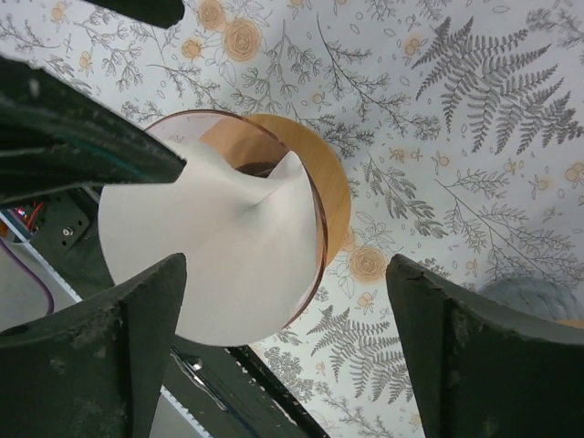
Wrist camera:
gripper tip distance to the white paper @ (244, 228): 0.03 meters
